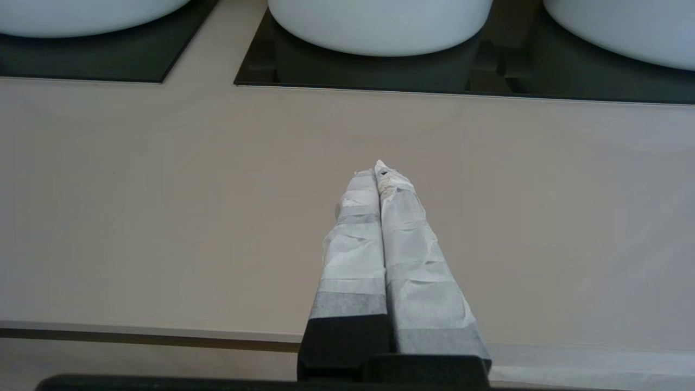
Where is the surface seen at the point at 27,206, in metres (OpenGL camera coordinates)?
(-0.263, -0.008, -0.283)

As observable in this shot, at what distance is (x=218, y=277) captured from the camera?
247 millimetres

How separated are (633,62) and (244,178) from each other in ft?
1.486

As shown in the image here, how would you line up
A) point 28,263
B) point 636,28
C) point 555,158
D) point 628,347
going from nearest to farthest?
point 628,347, point 28,263, point 555,158, point 636,28

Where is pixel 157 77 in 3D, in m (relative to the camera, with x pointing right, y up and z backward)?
(-0.214, 0.132, -0.386)

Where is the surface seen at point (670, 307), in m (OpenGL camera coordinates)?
(0.216, -0.074, -0.233)

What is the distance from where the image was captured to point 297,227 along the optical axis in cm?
27.1

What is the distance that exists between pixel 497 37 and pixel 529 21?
7.0 centimetres

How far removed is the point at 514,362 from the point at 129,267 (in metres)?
0.268

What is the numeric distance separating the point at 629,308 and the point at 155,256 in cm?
33.3

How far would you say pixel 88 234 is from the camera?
0.877ft

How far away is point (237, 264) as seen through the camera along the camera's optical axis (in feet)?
0.828

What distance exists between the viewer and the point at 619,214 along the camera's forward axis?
10.96 inches

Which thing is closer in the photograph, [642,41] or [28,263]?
[28,263]

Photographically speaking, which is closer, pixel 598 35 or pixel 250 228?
pixel 250 228

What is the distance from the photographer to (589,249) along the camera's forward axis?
0.259 meters

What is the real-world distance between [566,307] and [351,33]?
0.331m

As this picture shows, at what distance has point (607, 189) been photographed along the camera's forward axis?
29.4cm

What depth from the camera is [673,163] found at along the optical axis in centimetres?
31.0

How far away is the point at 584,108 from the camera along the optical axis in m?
0.356

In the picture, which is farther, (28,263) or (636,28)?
(636,28)

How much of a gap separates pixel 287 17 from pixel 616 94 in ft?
1.241

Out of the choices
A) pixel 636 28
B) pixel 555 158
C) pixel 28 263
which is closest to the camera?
pixel 28 263
